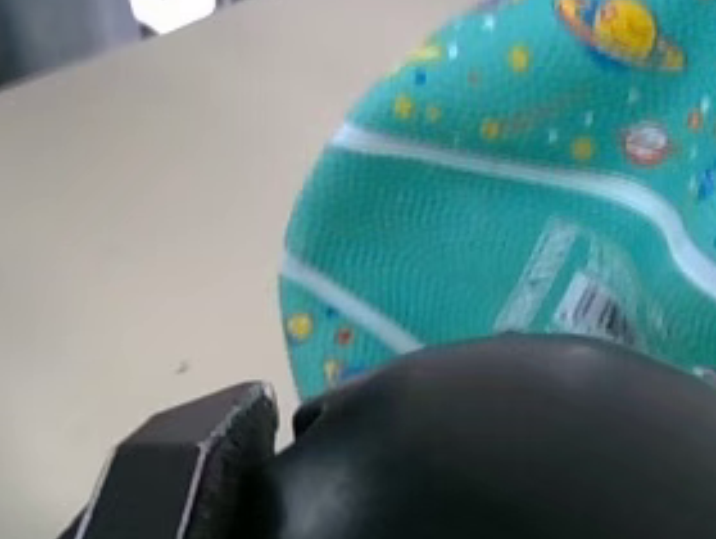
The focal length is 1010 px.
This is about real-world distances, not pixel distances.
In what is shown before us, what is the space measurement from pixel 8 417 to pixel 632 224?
274mm

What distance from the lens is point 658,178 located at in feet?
0.653

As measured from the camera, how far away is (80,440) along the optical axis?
0.366m

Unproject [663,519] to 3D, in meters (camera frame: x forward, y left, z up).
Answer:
(0.064, -0.020, -0.016)

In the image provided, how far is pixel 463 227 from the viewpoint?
227 mm

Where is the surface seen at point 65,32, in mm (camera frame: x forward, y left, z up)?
(1048, 298, 241)

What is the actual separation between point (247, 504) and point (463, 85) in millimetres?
150

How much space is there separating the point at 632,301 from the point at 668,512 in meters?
0.146

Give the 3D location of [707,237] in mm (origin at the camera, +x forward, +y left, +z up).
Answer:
(184, -65, 6)

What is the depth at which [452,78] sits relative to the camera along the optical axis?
0.215m

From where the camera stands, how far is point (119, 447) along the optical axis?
76 mm

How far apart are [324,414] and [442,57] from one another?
153 millimetres

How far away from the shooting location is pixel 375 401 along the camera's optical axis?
74 millimetres

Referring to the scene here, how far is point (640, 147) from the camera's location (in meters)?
0.204

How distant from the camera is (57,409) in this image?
0.385 meters

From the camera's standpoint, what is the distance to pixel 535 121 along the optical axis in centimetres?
21.2

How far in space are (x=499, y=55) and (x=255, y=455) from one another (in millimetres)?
145
